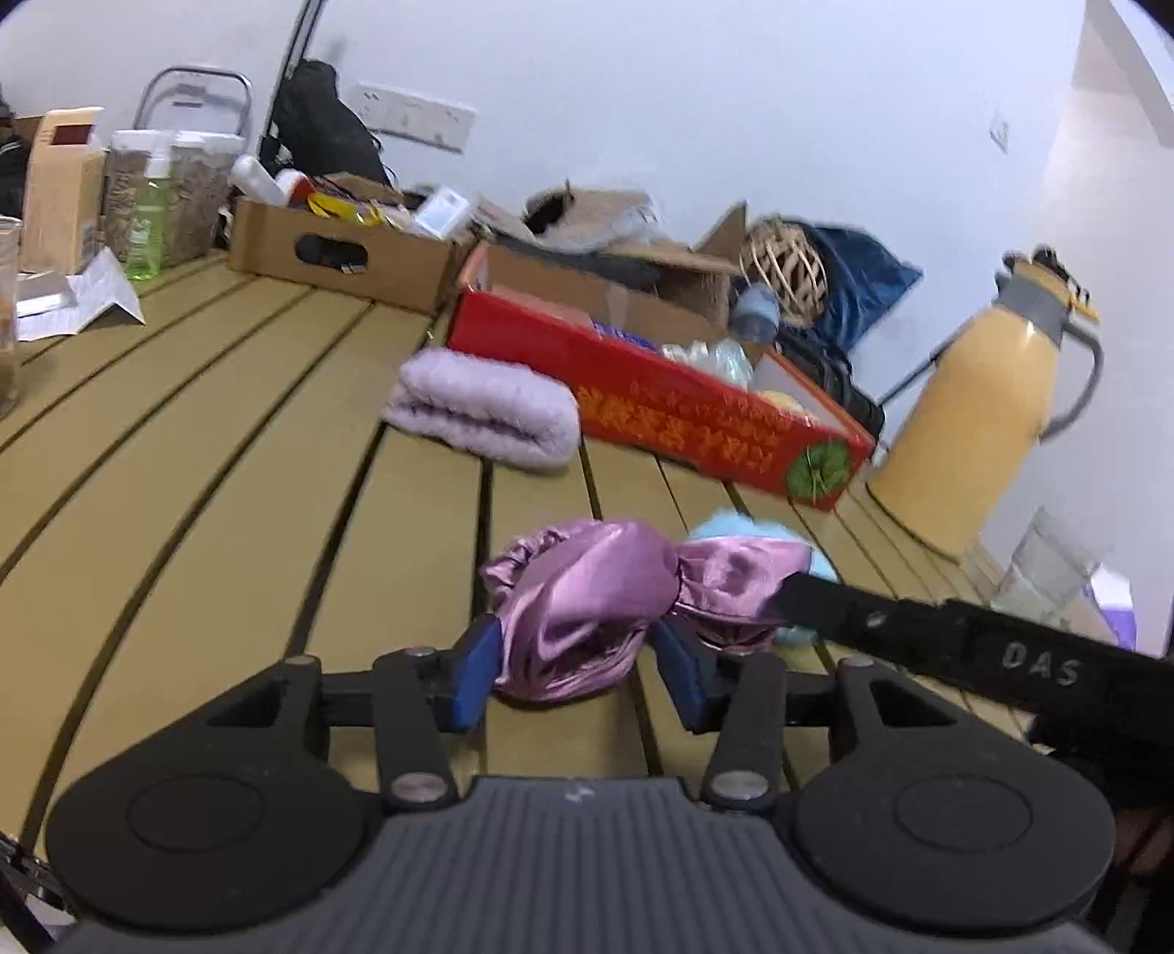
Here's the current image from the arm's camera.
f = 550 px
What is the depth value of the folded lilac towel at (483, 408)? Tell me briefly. Approximately 27.2 cm.
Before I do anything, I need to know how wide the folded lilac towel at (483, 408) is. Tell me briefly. roughly 5.2 cm
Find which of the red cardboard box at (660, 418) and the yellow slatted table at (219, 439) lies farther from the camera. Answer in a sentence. The red cardboard box sits farther back.
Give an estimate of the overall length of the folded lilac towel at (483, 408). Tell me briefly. Around 10.1 cm, longest side.
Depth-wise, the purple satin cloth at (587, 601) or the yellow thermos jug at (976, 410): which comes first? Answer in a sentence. The purple satin cloth is closer.
